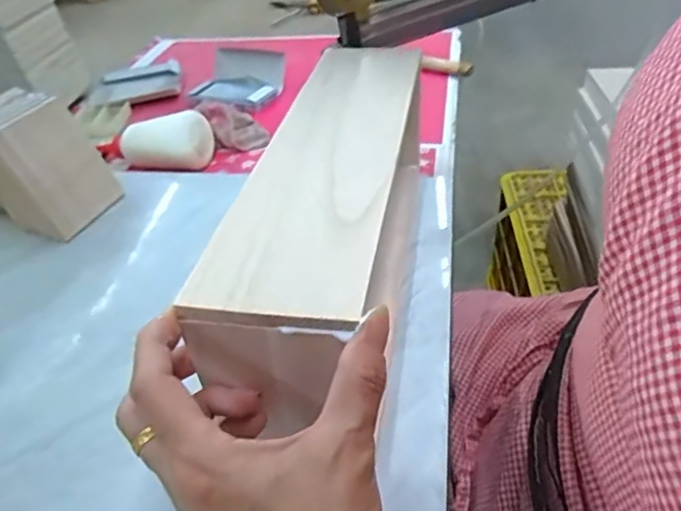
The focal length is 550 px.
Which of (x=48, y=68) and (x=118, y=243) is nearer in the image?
(x=118, y=243)

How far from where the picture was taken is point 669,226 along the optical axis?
0.165 m

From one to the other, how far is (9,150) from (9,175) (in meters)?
0.024

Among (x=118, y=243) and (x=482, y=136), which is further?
(x=482, y=136)

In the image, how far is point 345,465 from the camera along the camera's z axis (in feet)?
0.712

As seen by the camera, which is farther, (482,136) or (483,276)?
(482,136)

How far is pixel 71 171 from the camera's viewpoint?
0.530 meters

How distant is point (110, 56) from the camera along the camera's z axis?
3.721ft

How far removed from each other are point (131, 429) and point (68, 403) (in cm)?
15.4

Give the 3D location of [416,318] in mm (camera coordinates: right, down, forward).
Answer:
(56, 46, 407)

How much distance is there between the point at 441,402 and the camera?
34.8cm

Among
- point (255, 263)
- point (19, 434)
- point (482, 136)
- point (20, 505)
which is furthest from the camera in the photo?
point (482, 136)

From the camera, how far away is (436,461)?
321 millimetres

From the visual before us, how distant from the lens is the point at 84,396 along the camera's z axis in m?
0.374

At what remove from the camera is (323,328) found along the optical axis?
24.0 cm

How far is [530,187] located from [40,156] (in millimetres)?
1016

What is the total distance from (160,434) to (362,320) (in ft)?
0.313

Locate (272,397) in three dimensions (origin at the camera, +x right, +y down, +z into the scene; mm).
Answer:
(-35, 72, 279)

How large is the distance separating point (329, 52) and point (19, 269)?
0.337 metres

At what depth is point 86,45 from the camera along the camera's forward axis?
1.103m

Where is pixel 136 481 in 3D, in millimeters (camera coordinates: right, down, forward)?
(-119, 132, 321)

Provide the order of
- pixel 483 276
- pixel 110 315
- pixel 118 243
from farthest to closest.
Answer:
1. pixel 483 276
2. pixel 118 243
3. pixel 110 315

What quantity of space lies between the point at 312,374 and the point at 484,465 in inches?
8.29
